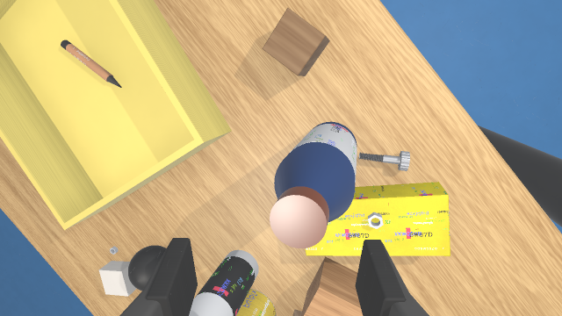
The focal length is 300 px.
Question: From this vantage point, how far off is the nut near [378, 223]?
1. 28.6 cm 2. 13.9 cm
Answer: 1

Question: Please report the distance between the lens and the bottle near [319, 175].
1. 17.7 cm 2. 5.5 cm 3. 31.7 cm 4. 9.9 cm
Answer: 1

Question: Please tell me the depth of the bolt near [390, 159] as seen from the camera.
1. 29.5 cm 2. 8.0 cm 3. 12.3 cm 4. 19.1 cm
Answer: 1

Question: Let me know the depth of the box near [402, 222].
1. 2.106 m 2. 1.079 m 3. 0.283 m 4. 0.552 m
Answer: 3

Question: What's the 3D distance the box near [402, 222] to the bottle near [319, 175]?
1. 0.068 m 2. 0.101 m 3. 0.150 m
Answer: 3

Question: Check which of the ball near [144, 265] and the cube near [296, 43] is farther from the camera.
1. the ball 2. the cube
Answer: 1

